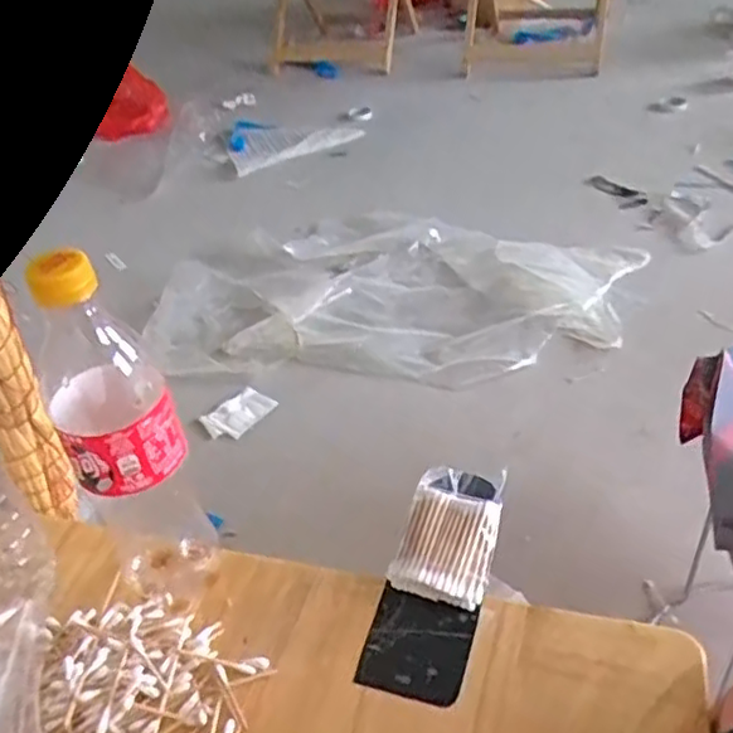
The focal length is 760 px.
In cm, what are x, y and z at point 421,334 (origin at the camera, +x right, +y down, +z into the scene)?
(10.3, -6.0, 142.5)

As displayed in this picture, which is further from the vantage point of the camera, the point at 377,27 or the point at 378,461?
the point at 377,27

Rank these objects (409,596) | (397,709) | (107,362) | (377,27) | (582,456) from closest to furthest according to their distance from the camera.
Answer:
(107,362) → (397,709) → (409,596) → (582,456) → (377,27)

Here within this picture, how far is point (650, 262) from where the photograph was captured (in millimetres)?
1500

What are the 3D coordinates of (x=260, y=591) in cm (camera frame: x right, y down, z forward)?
(-6.8, 14.4, 48.4)

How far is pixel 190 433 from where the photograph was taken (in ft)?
4.211

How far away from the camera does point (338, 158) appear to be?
1783 mm

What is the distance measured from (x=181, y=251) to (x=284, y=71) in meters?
0.783

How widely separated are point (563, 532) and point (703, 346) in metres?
0.487

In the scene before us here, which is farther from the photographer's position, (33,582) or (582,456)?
(582,456)

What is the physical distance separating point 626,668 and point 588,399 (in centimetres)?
91.6

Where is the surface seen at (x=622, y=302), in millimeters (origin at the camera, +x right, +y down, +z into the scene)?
(472, -117, 1393)

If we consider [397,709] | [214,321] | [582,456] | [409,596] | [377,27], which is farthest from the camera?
[377,27]

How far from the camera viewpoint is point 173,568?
0.495 meters

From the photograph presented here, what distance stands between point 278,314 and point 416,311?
26.9 centimetres

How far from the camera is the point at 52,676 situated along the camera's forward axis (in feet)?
1.444

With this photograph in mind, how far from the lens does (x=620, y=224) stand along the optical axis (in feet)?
5.679

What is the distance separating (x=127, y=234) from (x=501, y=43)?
1.183m

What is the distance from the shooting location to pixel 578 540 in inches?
43.28

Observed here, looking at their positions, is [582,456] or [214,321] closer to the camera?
[582,456]

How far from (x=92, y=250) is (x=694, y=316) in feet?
4.208

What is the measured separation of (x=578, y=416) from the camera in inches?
50.27

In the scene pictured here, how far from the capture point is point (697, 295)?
4.693ft
